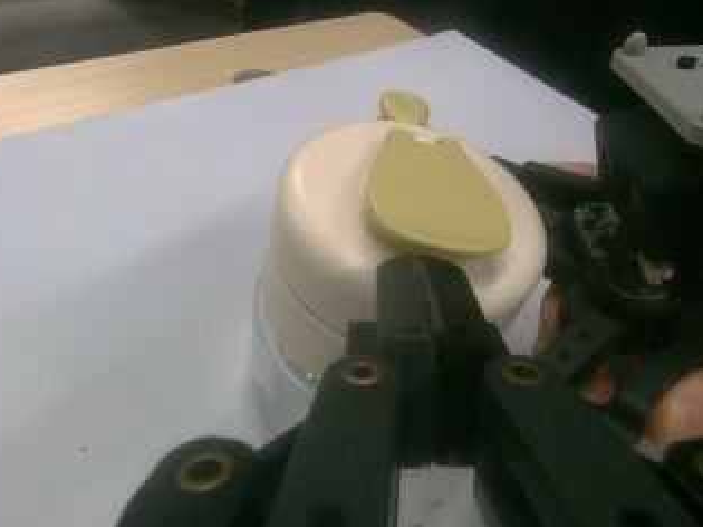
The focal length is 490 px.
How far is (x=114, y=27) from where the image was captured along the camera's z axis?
172.9cm

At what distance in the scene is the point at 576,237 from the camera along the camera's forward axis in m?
0.16

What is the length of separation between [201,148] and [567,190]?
0.743ft

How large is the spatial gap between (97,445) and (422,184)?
0.16m

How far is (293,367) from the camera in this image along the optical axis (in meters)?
0.13

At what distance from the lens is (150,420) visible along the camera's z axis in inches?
7.60

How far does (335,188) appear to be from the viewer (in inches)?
4.43

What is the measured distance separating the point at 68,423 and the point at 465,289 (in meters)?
0.17

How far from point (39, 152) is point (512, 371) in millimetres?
300

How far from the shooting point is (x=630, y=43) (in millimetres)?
131

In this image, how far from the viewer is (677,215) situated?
0.386ft

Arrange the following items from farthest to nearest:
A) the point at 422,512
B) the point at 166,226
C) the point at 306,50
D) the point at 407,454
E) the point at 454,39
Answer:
the point at 454,39 > the point at 306,50 > the point at 166,226 > the point at 422,512 > the point at 407,454

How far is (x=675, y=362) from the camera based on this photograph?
0.12m

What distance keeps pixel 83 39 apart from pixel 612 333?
76.60 inches

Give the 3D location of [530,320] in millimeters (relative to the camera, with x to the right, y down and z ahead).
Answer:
(101, 32, 269)

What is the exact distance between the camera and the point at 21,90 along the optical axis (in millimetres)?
347

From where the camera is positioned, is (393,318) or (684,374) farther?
(684,374)

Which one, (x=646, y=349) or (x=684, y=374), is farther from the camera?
(x=646, y=349)

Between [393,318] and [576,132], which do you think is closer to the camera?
[393,318]

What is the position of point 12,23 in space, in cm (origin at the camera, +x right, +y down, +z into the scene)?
(-110.6, -78.4, 161.6)

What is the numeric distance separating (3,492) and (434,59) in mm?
462

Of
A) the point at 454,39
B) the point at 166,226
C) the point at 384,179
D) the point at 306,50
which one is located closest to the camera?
the point at 384,179

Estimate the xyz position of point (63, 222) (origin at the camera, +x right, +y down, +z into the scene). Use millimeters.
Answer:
(-146, -21, 251)
